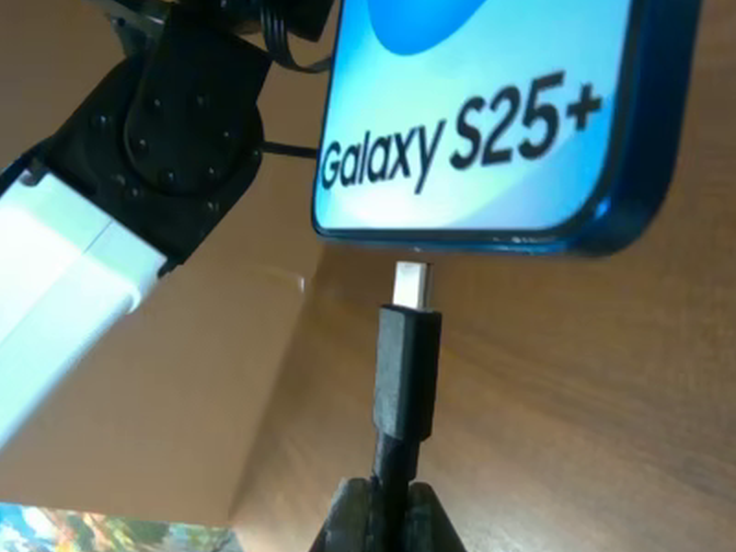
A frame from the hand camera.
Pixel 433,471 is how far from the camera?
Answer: 54cm
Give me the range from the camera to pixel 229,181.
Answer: 22cm
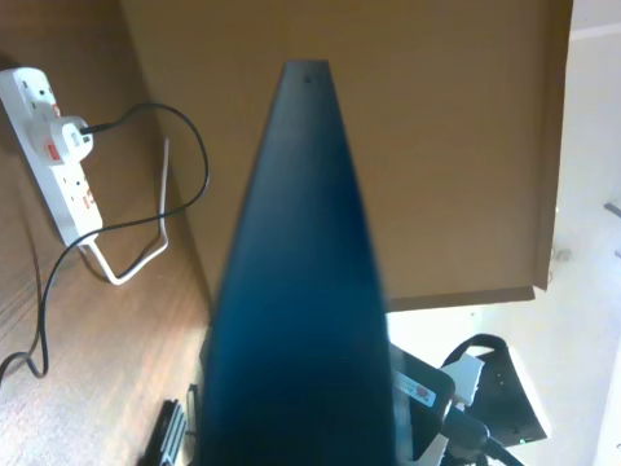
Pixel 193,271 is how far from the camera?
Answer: 95cm
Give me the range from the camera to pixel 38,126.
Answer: 45cm
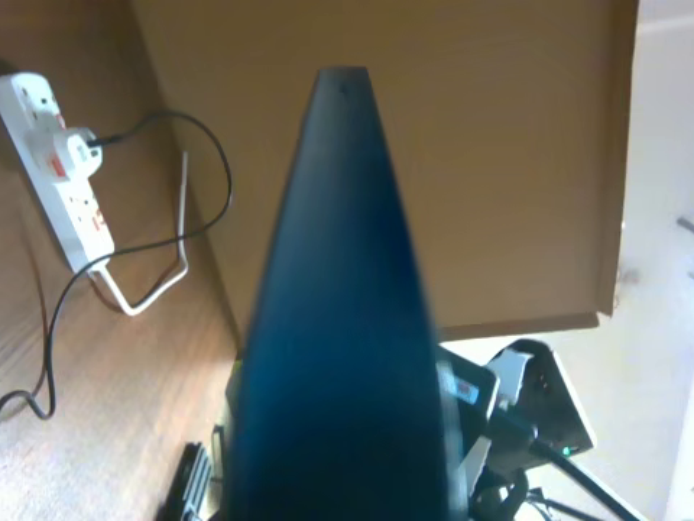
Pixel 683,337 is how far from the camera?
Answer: 281cm
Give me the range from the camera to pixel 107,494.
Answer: 51cm
